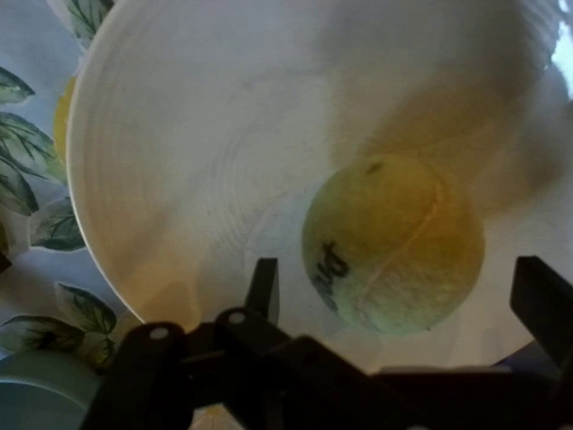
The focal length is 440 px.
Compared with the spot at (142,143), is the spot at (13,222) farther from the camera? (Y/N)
Y

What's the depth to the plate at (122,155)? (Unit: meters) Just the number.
0.173

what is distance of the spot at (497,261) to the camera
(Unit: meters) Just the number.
0.196

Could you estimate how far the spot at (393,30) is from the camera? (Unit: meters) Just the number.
0.151

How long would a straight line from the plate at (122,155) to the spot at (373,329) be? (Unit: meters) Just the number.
0.114

